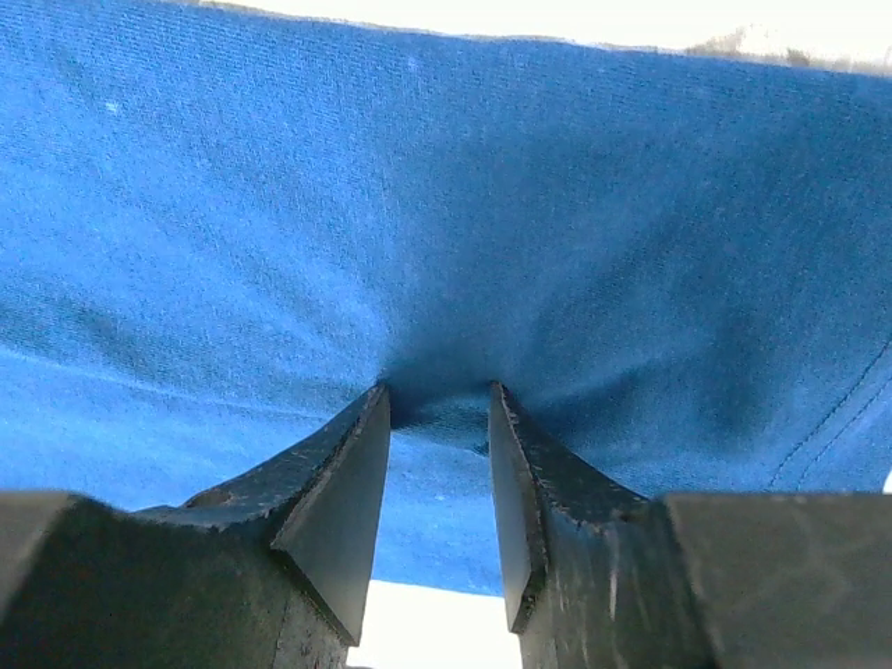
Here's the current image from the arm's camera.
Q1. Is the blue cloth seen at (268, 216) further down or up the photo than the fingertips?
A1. up

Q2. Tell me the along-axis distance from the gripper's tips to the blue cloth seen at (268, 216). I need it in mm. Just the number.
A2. 10

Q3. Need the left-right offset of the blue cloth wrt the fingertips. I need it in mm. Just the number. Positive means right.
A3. -35

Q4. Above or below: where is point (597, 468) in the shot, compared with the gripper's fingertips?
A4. below

